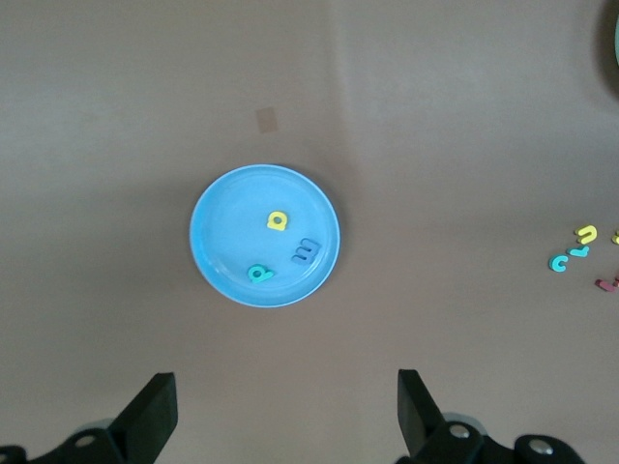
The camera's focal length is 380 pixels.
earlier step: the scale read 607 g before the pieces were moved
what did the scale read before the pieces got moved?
it read 607 g.
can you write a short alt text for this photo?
a top-down view of a plate with small colourful letter-like pieces on it, with more pieces scattered off to the right.
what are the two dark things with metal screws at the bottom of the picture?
the gripper's fingers
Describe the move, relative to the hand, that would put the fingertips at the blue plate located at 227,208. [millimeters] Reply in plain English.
104 millimetres to the left, 70 millimetres up and 346 millimetres forward, gripper frame.
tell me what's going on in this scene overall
a camera looks down on a plain greyish-beige surface with a round blue plate holding three small colourful pieces. more small pieces in yellow, blue and pinkish red lie near the right edge. two black gripper fingers poke in from the bottom.
